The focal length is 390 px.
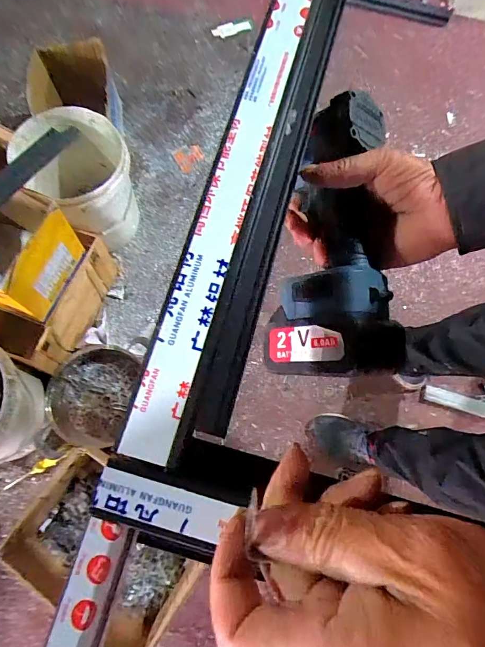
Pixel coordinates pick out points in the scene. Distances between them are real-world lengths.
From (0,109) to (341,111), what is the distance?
1366 mm

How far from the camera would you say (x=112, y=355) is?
110.6cm

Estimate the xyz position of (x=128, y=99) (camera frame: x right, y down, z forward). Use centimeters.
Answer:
(-40.0, -78.4, 136.5)

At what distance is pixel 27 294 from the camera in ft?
2.704

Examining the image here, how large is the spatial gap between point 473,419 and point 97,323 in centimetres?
109.0

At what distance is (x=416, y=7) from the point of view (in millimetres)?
1590

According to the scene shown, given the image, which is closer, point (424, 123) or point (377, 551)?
point (377, 551)

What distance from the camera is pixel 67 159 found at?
3.679ft

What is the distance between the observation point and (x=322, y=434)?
110.9cm

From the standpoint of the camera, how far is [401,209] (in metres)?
0.332

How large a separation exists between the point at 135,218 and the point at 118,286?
0.229 m

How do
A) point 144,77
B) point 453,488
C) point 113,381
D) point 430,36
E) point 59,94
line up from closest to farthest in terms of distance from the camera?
point 453,488
point 113,381
point 59,94
point 144,77
point 430,36

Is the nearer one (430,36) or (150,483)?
(150,483)

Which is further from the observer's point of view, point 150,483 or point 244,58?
point 244,58

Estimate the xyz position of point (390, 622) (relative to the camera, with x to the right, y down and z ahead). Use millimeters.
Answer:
(49, 100, 135)

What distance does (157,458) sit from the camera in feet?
0.722

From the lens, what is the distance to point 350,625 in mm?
137

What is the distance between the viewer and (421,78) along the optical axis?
5.069 feet

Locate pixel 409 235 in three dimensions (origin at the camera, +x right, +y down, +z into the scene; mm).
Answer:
(142, -75, 337)

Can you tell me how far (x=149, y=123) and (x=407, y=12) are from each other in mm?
1166

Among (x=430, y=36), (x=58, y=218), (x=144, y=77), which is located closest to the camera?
(x=58, y=218)

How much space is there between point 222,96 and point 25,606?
1.615 m

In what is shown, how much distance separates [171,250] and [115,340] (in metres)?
0.328
